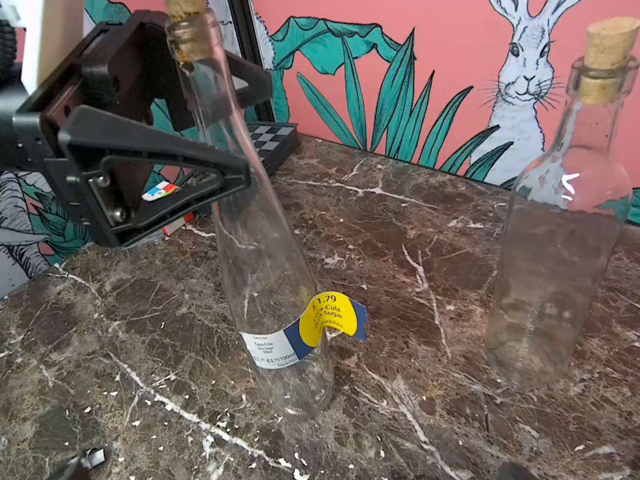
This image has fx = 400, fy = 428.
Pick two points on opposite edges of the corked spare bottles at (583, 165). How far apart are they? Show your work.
True size ≈ 26.8 cm
Edges: (505, 378), (637, 20)
Size in pixels = √((637 − 505)² + (378 − 20)²) = 382 px
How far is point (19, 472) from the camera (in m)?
0.404
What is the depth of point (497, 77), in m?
0.528
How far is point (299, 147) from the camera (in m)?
0.782
